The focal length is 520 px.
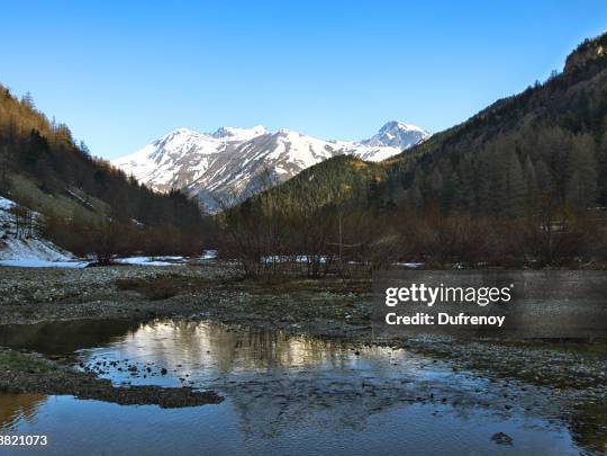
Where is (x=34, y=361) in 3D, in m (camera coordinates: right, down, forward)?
(-10.30, 5.12, 20.09)

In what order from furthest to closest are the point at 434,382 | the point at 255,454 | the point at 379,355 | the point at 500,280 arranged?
the point at 500,280, the point at 379,355, the point at 434,382, the point at 255,454

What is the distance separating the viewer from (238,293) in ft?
153

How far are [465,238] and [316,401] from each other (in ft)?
212

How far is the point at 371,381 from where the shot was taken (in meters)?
17.8

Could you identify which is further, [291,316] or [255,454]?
[291,316]

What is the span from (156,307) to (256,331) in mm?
13046

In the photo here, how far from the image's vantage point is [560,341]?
79.4 ft

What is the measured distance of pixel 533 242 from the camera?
67.1 meters

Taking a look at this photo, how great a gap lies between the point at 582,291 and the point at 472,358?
88.3 ft

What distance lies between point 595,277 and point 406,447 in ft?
157

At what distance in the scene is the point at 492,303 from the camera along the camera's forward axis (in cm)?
4006

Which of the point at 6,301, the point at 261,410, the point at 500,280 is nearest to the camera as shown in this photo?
the point at 261,410

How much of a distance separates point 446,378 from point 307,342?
8.54m

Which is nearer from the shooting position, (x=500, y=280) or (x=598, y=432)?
(x=598, y=432)

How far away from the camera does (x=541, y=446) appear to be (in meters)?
11.9

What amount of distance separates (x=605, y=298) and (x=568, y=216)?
3410cm

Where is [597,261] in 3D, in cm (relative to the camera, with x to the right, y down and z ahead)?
(3657, 421, 6440)

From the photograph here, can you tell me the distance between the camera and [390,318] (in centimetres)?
3374

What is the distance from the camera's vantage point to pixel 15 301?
39598mm

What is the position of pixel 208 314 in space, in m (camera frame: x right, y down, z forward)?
(-6.37, 5.82, 35.08)

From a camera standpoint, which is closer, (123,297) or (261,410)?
(261,410)

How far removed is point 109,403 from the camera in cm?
1541
